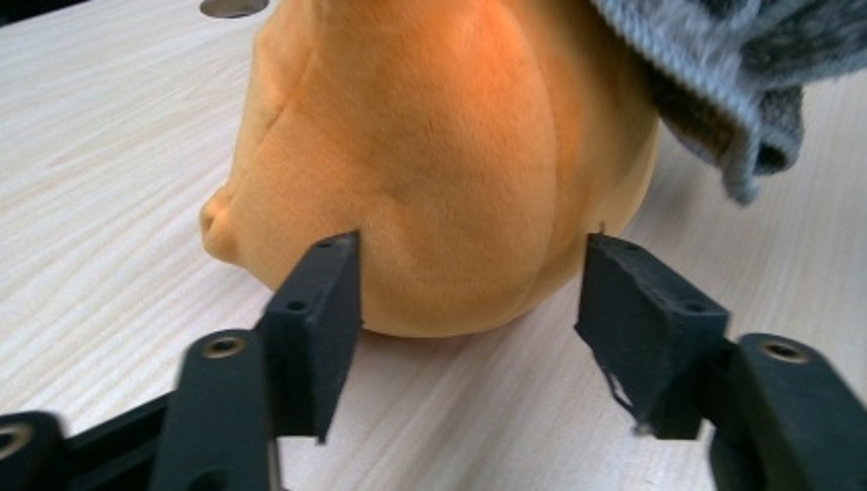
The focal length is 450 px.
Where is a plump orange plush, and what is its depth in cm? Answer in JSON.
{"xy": [450, 121], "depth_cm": 9.3}
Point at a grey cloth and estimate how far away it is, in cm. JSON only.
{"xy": [733, 52], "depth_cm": 11.4}
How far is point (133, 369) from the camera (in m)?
0.15
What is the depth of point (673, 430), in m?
0.07
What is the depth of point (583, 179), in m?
0.10
